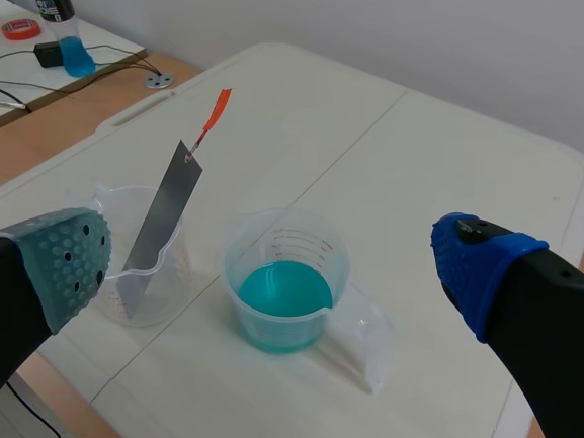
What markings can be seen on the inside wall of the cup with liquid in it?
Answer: Reddish measuring lines
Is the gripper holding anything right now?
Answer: No, the gripper is open and does not appear to be holding anything.
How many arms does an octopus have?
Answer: An octopus has eight arms.
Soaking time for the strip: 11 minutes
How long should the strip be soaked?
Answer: The strip should be soaked for 11 minutes.
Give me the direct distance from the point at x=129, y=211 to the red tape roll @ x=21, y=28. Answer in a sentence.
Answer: The real-world distance between the point at x=129, y=211 and the red tape roll @ x=21, y=28 is approximately 112.4 cm.
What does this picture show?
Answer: Two gripper fingers are over a pale table with two clear plastic measuring cups, one holding teal liquid and the other holding a flat metal strip with an orange tag.
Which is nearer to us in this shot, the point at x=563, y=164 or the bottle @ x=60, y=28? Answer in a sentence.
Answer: Of the point at x=563, y=164 and the bottle @ x=60, y=28, the one in front from the camera's view is the point at x=563, y=164.
